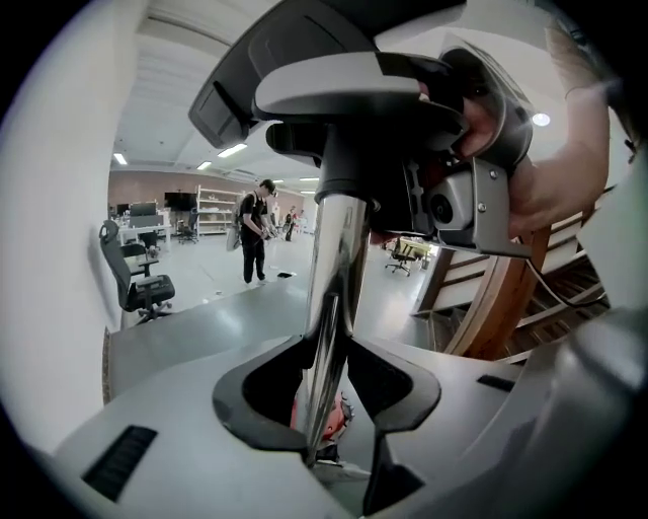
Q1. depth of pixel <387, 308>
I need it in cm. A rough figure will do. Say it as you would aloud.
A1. one hundred ninety-nine centimetres

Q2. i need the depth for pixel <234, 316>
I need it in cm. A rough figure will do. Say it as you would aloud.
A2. one hundred thirty-two centimetres

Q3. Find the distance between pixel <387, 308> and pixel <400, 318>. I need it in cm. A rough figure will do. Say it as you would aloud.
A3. twenty-four centimetres

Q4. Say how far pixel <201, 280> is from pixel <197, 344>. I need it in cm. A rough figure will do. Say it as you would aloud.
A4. one hundred eighty centimetres

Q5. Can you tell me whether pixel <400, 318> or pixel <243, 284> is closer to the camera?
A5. pixel <400, 318>

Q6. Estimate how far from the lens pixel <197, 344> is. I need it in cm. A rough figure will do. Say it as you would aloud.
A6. ninety centimetres

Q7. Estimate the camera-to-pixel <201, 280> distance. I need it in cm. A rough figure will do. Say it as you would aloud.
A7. two hundred twenty-six centimetres

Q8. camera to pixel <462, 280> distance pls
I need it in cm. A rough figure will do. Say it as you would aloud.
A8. one hundred forty-four centimetres

